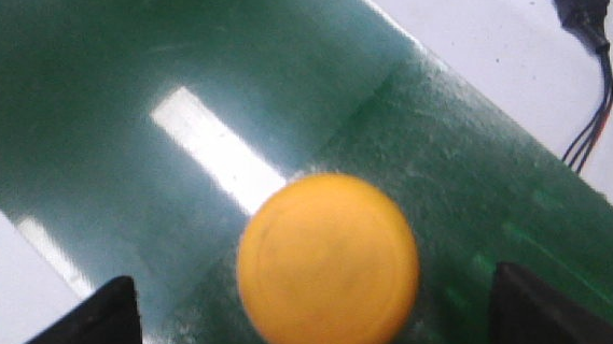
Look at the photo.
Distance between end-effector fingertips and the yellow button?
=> roughly 1.3 centimeters
